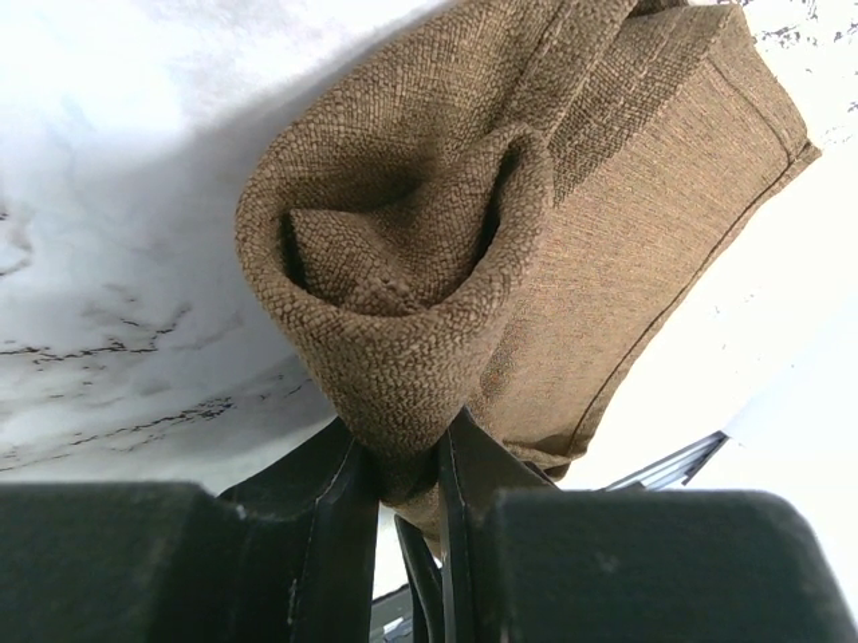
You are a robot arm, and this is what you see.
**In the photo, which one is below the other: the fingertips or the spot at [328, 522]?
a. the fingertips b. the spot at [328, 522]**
b

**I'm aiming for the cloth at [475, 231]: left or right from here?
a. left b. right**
b

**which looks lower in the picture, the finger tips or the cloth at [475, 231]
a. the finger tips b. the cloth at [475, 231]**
a

